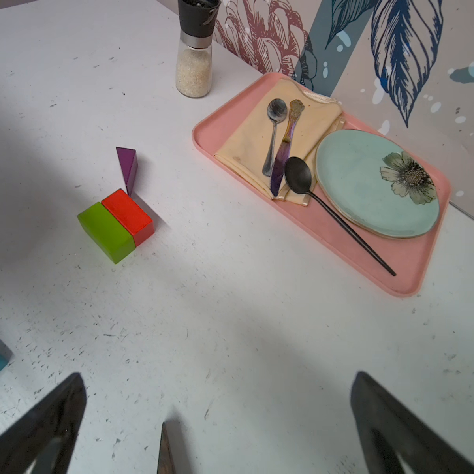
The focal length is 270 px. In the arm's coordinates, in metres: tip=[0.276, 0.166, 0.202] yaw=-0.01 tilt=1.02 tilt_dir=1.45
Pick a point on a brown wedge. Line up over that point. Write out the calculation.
Brown wedge: pixel (166, 446)
Going straight down, the gripper lands at: (185, 400)
Error right in the picture ≈ -0.015 m
Error up in the picture ≈ -0.031 m
Picture right, in the arm's axes = (cos(yaw), sin(yaw)) = (cos(-0.01), sin(-0.01)) = (1.000, -0.010)
Picture up, in the arm's axes = (-sin(yaw), cos(yaw)) = (0.010, 1.000)
Move = error right × picture right + error up × picture up = -0.015 × (1.000, -0.010) + (-0.031) × (0.010, 1.000) = (-0.015, -0.031) m
Goal = tip + move = (0.276, 0.166) + (-0.015, -0.031) = (0.261, 0.135) m
Distance to move = √((-0.015)² + (-0.031)²) = 0.034 m
Already lined up (within 0.02 m)? 0.034 ≥ 0.02, so no
